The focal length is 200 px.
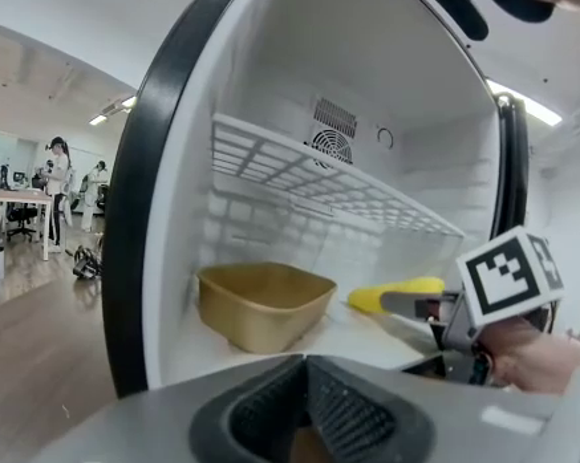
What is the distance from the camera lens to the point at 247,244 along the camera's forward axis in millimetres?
306

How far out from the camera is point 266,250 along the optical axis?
0.318 meters

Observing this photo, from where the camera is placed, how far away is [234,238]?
0.297 metres

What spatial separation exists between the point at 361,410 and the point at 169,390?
0.076 m

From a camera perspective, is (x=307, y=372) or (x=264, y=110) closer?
(x=307, y=372)

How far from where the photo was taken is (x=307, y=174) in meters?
0.197

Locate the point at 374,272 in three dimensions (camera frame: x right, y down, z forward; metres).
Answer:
(0.183, 0.087, 0.402)

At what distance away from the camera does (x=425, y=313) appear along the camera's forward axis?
0.574 feet

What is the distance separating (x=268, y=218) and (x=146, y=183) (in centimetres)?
24.0

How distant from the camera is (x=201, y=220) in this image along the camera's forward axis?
253 mm

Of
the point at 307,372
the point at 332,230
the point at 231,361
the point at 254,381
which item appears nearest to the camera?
the point at 254,381

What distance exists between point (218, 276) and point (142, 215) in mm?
150

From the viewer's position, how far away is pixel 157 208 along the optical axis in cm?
8.1

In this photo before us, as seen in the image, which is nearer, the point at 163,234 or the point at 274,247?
the point at 163,234

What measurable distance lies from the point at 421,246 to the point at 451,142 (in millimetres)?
205

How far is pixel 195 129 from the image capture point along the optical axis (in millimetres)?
94

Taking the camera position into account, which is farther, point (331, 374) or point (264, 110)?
point (264, 110)

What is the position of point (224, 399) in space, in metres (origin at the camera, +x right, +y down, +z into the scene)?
(-0.025, 0.060, 0.056)

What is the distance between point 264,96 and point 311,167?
0.683ft

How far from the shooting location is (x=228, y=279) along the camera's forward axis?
9.09 inches

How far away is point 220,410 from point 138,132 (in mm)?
116

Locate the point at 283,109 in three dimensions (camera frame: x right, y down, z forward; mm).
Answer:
(-12, -199, 306)

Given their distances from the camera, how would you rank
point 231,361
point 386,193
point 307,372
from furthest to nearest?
1. point 386,193
2. point 231,361
3. point 307,372
